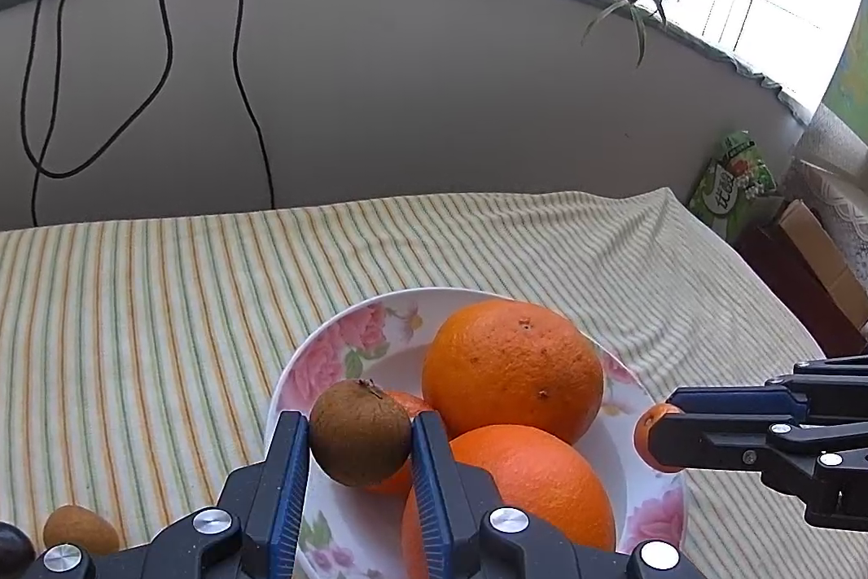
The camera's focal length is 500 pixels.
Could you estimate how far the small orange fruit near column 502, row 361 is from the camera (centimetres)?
Around 18cm.

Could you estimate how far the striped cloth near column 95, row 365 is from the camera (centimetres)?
Around 21cm.

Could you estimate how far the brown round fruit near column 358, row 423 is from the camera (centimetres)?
Around 11cm.

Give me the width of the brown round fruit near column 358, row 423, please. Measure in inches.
Something like 1in.

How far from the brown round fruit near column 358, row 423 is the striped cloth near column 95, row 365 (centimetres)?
Around 16cm.

